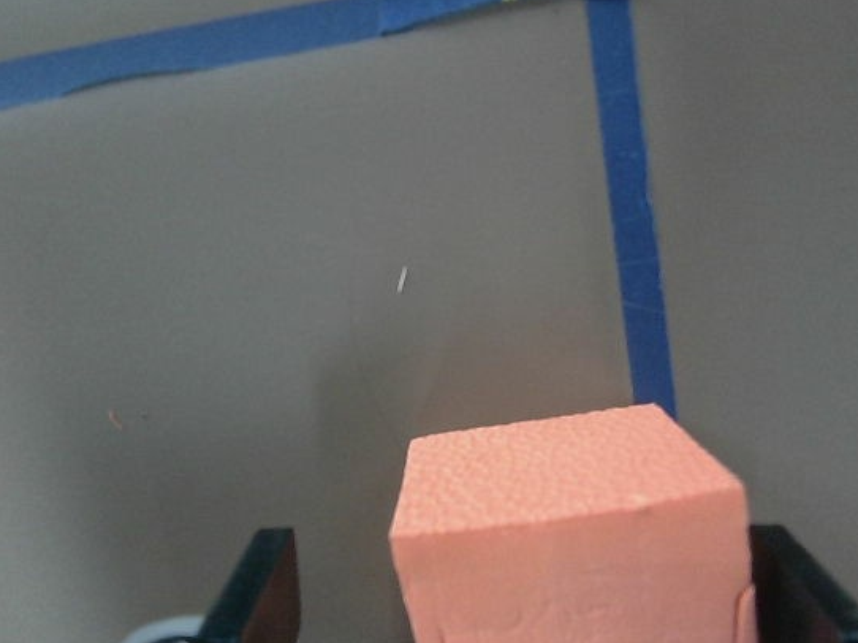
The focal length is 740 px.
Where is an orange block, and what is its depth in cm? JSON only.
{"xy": [572, 556], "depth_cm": 12.1}
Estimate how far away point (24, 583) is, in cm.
18.7
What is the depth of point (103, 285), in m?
0.174
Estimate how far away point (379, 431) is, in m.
0.180
